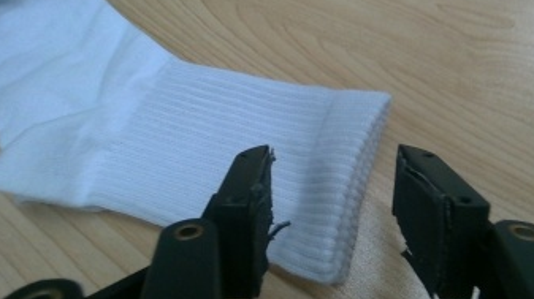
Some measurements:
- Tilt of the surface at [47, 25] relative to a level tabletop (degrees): 2
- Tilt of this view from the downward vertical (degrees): 30
